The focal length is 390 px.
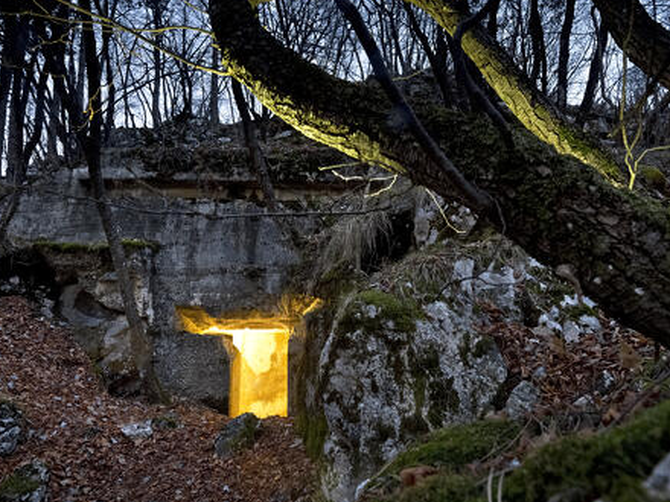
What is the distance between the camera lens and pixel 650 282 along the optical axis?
125 centimetres

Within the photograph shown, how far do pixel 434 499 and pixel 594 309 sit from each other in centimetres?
318

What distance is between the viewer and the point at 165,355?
656cm

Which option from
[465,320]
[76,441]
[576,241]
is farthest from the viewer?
[76,441]

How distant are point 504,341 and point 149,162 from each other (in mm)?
6984

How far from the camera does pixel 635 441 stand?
0.67 meters

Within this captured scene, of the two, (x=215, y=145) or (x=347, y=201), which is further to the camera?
(x=215, y=145)

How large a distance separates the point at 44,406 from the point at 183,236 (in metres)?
3.24

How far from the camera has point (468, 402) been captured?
302 cm

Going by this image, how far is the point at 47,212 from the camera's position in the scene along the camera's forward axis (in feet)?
23.7

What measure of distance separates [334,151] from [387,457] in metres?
6.20

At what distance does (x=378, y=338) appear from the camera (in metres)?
3.25

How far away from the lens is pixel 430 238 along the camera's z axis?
486 cm

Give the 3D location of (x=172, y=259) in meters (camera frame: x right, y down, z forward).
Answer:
(-2.85, 0.14, 6.95)

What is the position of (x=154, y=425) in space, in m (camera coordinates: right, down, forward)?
(-2.14, 2.08, 4.74)

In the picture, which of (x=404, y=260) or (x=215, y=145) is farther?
(x=215, y=145)

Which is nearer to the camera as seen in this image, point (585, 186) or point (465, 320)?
point (585, 186)

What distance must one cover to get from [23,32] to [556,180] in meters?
7.87

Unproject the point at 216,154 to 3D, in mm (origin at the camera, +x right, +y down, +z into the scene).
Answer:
(-2267, -1871, 7546)

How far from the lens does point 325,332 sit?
424 centimetres

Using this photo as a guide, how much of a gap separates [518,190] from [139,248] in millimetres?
6715

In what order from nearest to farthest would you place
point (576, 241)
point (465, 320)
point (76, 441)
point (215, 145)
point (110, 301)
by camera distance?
point (576, 241) → point (465, 320) → point (76, 441) → point (110, 301) → point (215, 145)

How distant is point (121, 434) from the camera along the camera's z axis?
4476 millimetres
